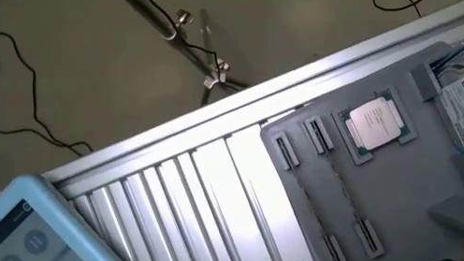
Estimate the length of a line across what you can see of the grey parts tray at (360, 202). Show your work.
True span ≈ 16.6 cm
Edges: (299, 222), (454, 150)
Apparent span = √((454 − 299)² + (222 − 150)²) = 171 px
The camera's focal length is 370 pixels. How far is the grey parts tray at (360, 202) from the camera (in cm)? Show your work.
Distance from the camera = focal length × true span ÷ apparent span = 370 × 16.6 ÷ 171 = 35.9 cm
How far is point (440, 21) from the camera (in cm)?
36.5
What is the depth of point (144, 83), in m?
1.222
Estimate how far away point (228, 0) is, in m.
1.204
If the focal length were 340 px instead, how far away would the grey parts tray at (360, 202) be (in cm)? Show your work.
Distance from the camera = focal length × true span ÷ apparent span = 340 × 16.6 ÷ 171 = 33.0 cm
